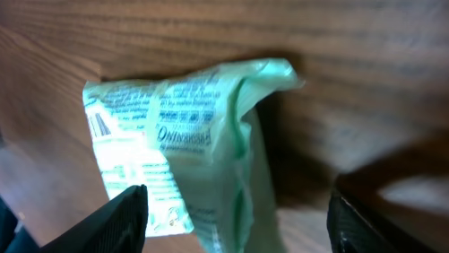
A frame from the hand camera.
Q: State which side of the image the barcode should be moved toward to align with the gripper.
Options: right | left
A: right
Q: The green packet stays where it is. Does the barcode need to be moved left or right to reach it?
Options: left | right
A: right
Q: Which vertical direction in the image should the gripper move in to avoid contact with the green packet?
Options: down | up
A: down
